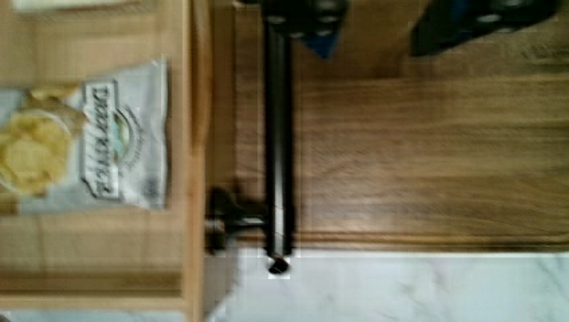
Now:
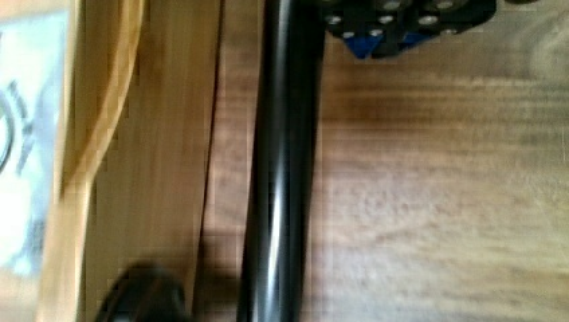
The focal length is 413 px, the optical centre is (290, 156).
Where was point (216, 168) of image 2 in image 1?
[238, 143]
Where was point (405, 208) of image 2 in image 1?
[340, 153]
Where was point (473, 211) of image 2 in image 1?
[375, 150]
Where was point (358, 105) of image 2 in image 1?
[311, 100]
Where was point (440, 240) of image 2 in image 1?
[360, 168]
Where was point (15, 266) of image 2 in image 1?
[140, 202]
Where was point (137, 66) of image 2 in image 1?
[206, 96]
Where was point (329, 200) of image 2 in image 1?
[300, 153]
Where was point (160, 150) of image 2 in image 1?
[215, 134]
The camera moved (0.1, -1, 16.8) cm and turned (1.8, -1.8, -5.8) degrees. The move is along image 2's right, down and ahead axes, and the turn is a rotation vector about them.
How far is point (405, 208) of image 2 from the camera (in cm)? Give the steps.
In image 1: (340, 153)
Lens distortion: small
Without the rotation = (340, 153) rotated by (-1.8, 1.8, 5.8) degrees = (353, 172)
Parallax in x = 353 − 405 = -52 px
Pixels from centre = 353 − 290 = 63 px
Depth = (focal length × move right − pixels from centre × move ahead) ÷ parallax = (413 × 0.1 − 63 × 16.8) ÷ (-52) = (41.3 − 1058.4) ÷ (-52) = -1017.1 ÷ (-52) = 19.6 cm
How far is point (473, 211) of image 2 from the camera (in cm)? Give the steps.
In image 1: (375, 150)
Lens distortion: small
Without the rotation = (375, 150) rotated by (-1.8, 1.8, 5.8) degrees = (388, 172)
Parallax in x = 388 − 473 = -85 px
Pixels from centre = 388 − 290 = 98 px
Depth = (focal length × move right − pixels from centre × move ahead) ÷ parallax = (413 × 0.1 − 98 × 16.8) ÷ (-85) = (41.3 − 1646.4) ÷ (-85) = -1605.1 ÷ (-85) = 18.9 cm
